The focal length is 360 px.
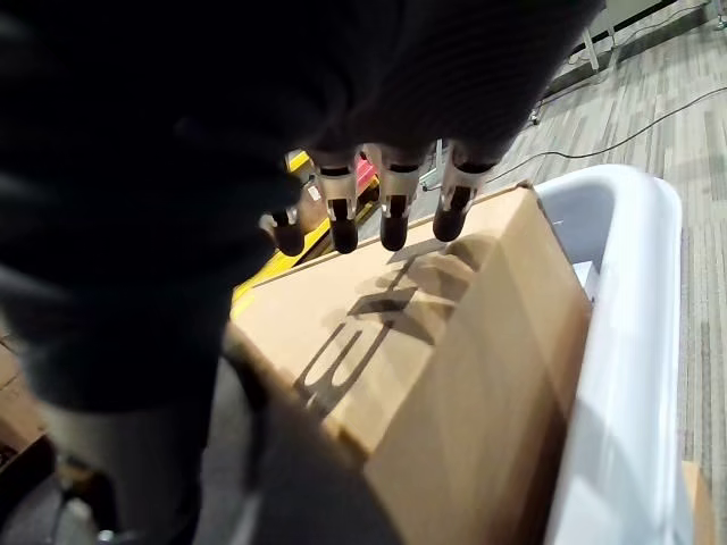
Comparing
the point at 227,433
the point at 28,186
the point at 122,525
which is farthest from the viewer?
the point at 227,433

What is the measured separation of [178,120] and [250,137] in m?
0.01

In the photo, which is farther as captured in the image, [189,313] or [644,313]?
[644,313]

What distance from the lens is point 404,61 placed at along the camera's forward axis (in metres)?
0.07

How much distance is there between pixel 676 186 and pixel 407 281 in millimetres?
1078

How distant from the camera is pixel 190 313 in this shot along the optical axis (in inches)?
3.18

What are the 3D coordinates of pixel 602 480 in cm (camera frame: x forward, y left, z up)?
(13.4, -9.5, -7.1)

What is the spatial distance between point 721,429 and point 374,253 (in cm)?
62.5

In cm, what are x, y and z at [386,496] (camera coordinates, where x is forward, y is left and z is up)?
(11.2, -1.2, -6.4)

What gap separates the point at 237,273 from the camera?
85mm

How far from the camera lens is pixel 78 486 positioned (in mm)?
91

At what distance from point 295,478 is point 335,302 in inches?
4.38

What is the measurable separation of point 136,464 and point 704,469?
2.309ft

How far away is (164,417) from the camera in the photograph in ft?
0.28

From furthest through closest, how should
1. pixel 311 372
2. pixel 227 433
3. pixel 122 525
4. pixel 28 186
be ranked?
pixel 311 372 > pixel 227 433 > pixel 122 525 > pixel 28 186

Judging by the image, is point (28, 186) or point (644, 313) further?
point (644, 313)

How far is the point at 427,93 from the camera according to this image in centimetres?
8.0

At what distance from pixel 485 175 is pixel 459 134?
0.107ft

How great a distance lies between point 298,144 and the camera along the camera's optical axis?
0.07m

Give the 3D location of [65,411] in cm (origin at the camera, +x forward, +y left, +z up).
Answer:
(8.0, 6.3, -2.7)

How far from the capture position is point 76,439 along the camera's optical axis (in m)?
0.08

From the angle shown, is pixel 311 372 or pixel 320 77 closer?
pixel 320 77

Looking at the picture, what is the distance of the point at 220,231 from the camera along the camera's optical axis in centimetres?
7.7
